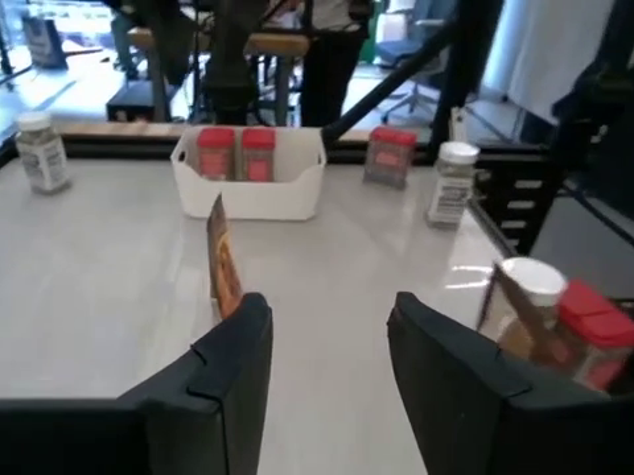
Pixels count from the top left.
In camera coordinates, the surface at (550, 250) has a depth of 210.8 cm.
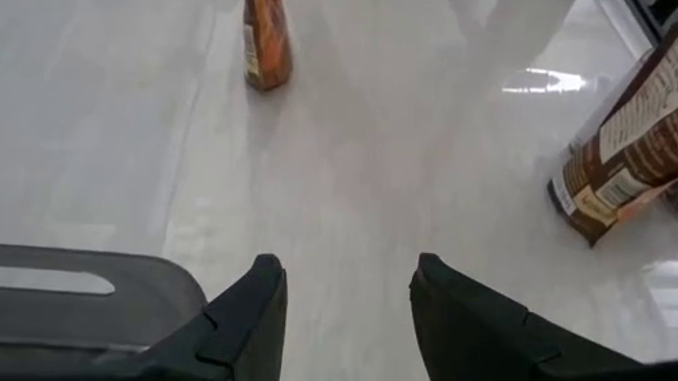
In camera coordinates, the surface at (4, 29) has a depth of 31.2 cm.
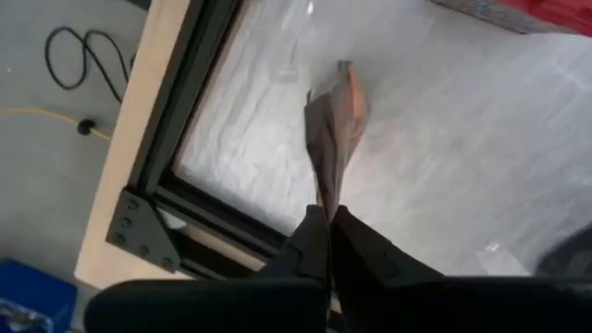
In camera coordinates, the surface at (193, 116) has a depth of 20.1 cm.
